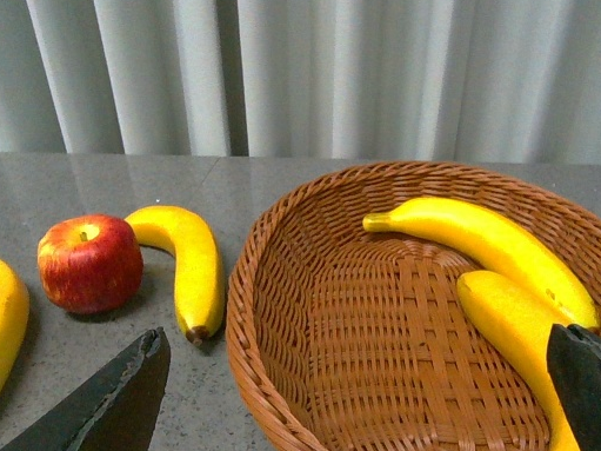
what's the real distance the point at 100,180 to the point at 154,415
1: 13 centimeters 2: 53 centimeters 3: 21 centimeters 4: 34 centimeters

2

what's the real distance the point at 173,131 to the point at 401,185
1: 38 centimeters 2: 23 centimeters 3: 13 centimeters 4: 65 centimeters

1

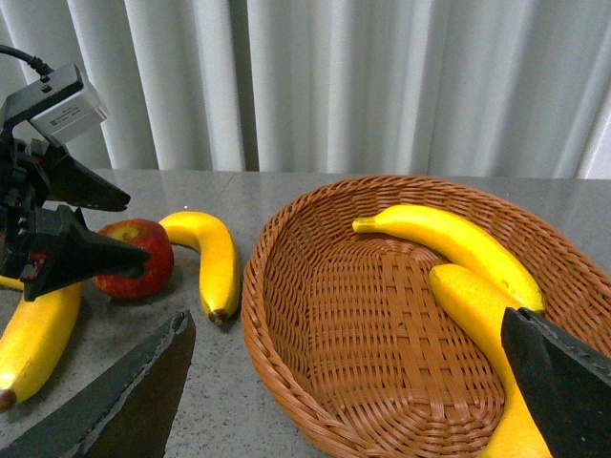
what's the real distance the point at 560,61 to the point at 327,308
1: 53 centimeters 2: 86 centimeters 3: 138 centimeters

1

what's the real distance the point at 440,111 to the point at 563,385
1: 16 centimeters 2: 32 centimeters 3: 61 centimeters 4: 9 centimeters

3

